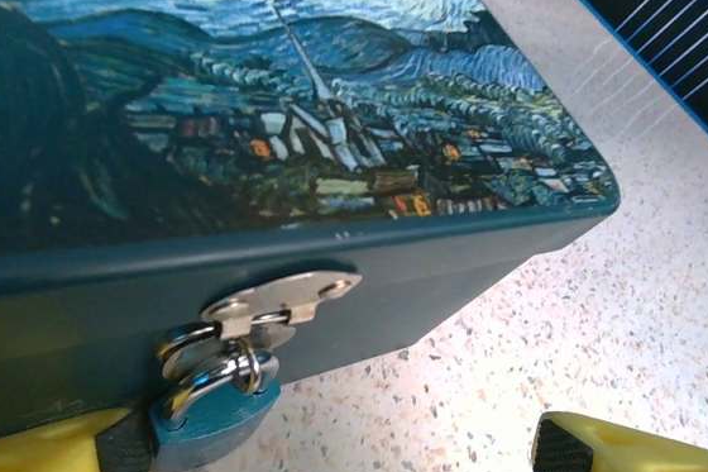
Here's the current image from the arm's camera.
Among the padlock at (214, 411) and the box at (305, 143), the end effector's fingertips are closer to the padlock.
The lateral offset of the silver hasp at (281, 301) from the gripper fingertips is eight millimetres to the left.
